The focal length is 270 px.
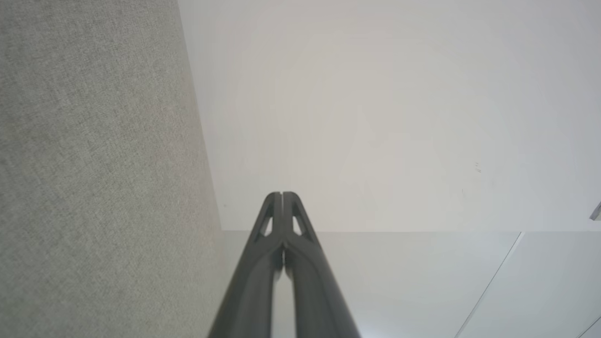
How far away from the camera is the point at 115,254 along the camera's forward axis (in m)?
0.195

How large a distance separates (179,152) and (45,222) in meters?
0.180

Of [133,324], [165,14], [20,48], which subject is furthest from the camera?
[165,14]

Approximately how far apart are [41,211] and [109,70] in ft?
0.351

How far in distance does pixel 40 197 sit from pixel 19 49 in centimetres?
7.7

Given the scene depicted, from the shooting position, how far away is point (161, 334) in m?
0.268

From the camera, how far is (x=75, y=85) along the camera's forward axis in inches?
6.06

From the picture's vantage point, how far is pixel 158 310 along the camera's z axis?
260mm

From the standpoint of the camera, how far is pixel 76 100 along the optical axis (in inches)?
6.11

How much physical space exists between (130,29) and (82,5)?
55mm

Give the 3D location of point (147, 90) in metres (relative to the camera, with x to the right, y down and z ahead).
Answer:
(-0.141, -0.072, 0.237)

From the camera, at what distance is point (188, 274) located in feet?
1.102

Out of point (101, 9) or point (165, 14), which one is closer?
point (101, 9)

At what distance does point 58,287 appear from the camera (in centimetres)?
14.8

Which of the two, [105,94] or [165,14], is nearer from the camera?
[105,94]

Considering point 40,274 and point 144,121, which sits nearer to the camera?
point 40,274

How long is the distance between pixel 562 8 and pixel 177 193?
0.627m

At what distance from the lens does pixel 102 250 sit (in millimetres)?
181

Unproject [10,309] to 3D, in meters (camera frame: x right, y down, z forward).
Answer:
(-0.142, 0.070, 0.121)

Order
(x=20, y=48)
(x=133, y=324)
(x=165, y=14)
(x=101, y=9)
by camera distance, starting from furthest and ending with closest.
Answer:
(x=165, y=14)
(x=133, y=324)
(x=101, y=9)
(x=20, y=48)

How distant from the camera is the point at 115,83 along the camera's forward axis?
0.629 feet

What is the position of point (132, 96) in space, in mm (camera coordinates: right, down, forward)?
(-140, -60, 214)

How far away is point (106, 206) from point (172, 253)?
0.122m
